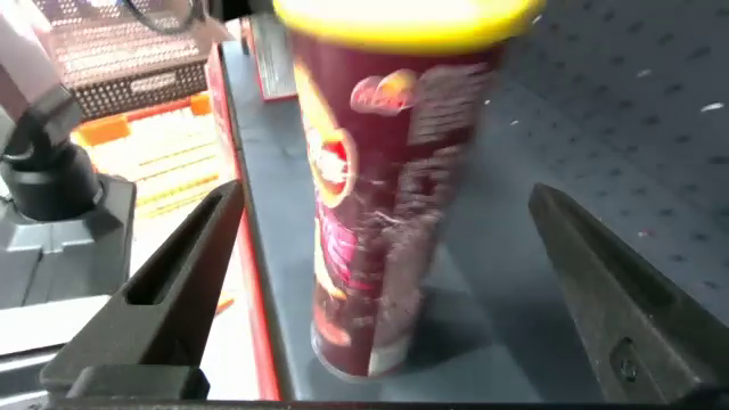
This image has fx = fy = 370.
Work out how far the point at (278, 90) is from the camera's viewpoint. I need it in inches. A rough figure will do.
Around 18in
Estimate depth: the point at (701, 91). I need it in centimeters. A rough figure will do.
Around 25cm
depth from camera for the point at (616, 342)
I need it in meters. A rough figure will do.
Around 0.08m
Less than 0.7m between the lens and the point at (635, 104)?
Yes
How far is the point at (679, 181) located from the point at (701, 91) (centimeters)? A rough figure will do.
Around 6cm
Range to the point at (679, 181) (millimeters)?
Around 268mm
